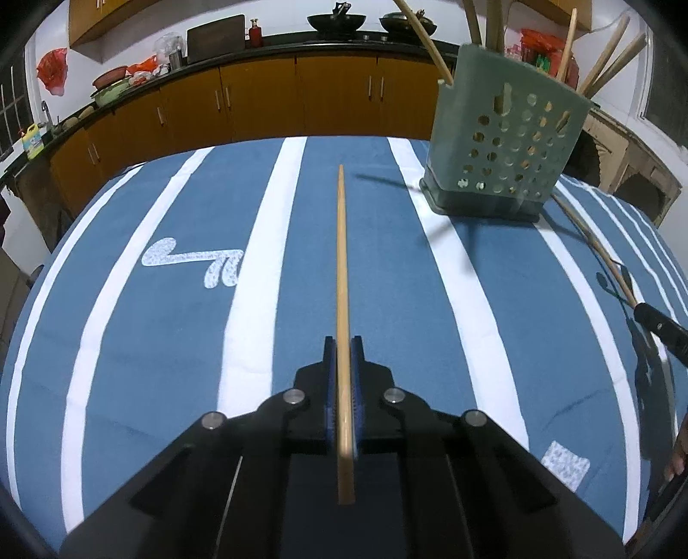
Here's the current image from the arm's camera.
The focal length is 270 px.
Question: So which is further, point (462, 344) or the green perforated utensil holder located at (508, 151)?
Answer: The green perforated utensil holder located at (508, 151).

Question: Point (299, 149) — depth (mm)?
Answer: 280 millimetres.

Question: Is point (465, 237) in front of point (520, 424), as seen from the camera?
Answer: No.

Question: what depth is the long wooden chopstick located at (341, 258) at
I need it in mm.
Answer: 158 millimetres.

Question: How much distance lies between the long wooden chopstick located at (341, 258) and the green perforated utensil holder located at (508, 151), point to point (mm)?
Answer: 156 millimetres.

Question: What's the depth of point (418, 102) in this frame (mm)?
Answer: 1071 millimetres.

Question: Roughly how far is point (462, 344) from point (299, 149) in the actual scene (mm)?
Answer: 266 millimetres.

